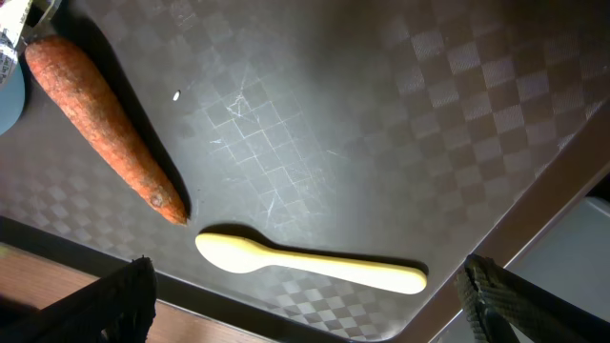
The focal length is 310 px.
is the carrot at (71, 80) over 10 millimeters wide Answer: Yes.
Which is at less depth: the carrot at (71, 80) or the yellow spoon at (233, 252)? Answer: The carrot.
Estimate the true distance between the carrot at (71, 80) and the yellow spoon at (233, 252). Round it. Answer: 14 centimeters.
